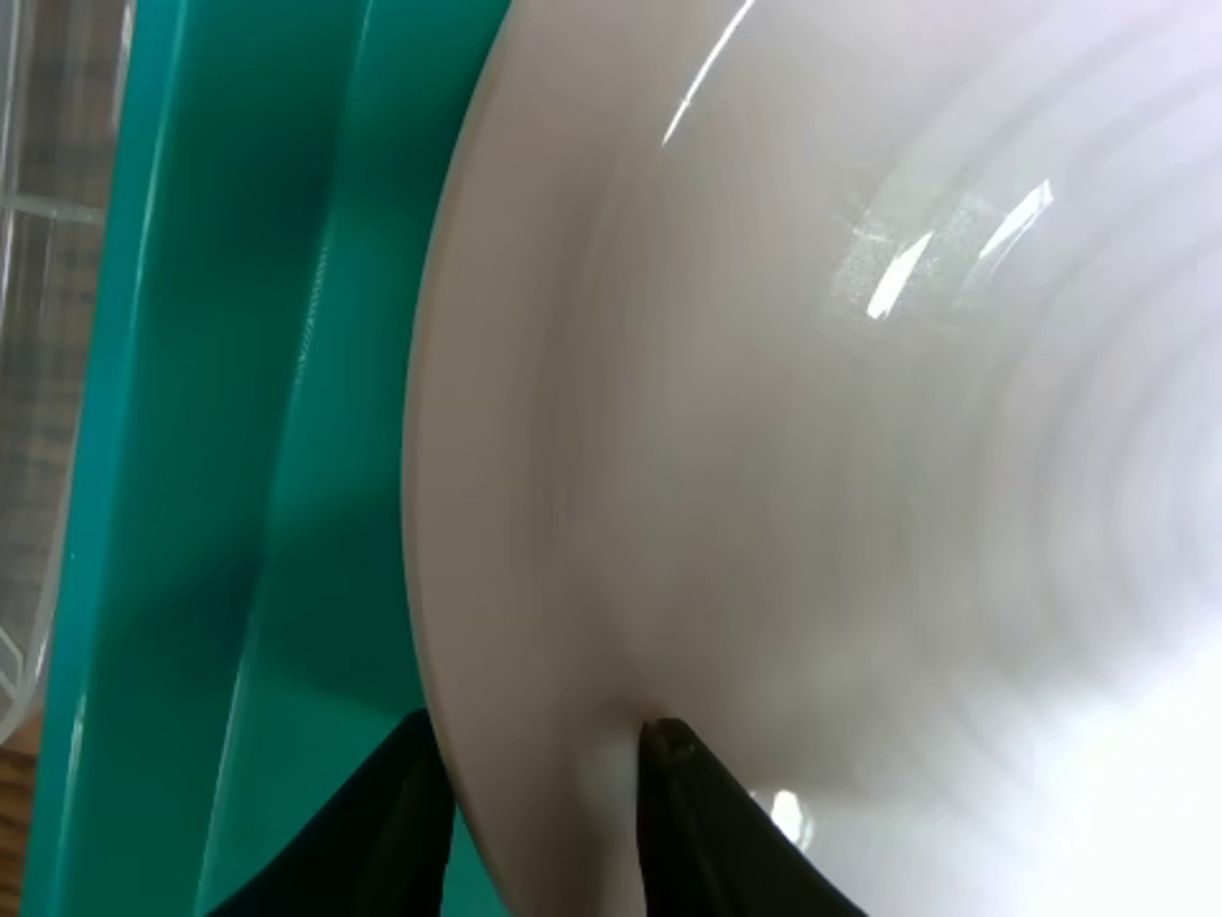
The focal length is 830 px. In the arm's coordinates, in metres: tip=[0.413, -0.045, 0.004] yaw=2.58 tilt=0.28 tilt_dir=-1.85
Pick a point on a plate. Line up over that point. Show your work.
Plate: pixel (882, 482)
Spot straight below the gripper: (538, 753)
Offset right in the image ~ 0.036 m
Offset up in the image ~ 0.032 m
Image right, in the arm's axes = (cos(yaw), sin(yaw)) = (cos(2.58), sin(2.58)) = (-0.846, 0.533)
Image up, in the arm's axes = (-sin(yaw), cos(yaw)) = (-0.533, -0.846)
Move = offset right * image right + offset up * image up = 0.036 * (-0.846, 0.533) + 0.032 * (-0.533, -0.846) = (-0.048, -0.008) m
New position = tip + move = (0.413, -0.045) + (-0.048, -0.008) = (0.365, -0.053) m
Length of the move = sqrt((-0.048)**2 + (-0.008)**2) = 0.049 m
Lined up already (within 0.02 m)? 0.049 >= 0.02, so no
